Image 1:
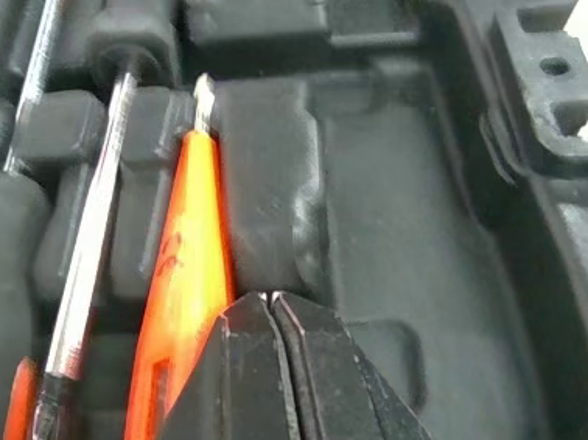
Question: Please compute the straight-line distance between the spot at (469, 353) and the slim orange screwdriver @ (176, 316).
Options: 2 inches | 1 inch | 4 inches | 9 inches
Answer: 2 inches

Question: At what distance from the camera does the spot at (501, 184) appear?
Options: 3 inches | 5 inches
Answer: 5 inches

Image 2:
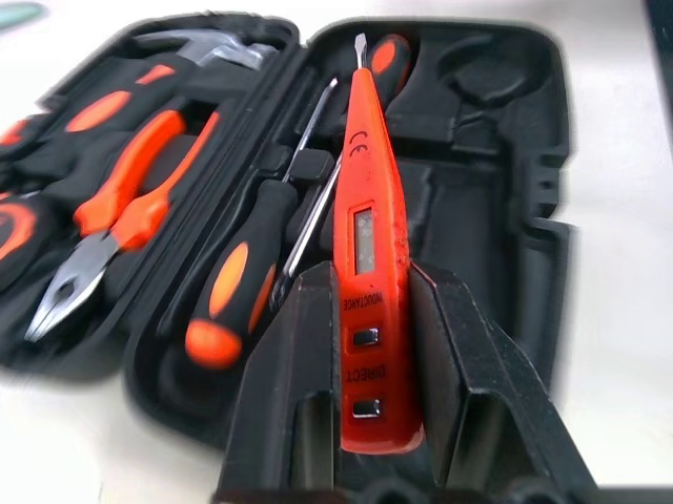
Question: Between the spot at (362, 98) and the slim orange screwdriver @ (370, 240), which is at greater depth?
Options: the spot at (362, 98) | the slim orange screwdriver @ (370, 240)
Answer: the spot at (362, 98)

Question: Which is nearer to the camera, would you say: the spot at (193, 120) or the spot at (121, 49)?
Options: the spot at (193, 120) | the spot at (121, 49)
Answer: the spot at (193, 120)

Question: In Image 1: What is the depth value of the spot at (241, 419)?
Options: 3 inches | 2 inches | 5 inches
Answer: 3 inches

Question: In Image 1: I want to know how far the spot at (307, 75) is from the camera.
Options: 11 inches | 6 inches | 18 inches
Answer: 6 inches

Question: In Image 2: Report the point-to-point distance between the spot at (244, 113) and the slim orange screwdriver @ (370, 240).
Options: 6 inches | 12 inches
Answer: 6 inches

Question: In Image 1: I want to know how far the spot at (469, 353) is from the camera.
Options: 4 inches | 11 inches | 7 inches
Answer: 4 inches

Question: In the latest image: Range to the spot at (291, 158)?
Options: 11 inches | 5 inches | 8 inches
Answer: 8 inches

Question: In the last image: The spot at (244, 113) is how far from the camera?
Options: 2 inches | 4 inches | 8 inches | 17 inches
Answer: 8 inches

